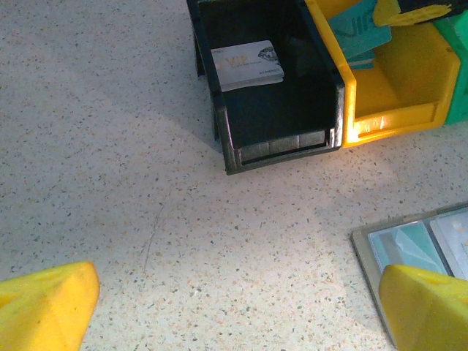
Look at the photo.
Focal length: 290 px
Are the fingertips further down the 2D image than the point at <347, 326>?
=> No.
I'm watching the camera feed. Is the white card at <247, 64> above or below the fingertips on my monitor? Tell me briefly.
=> The white card at <247, 64> appears above the fingertips in the picture.
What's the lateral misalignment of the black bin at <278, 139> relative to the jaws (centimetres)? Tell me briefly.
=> For the black bin at <278, 139>: 3.7 cm to the right.
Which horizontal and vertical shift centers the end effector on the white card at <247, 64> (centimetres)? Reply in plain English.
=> 0.9 cm to the right and 3.6 cm up in the tool frame.
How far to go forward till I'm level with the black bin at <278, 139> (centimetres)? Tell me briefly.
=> Around 18.9 cm to go.
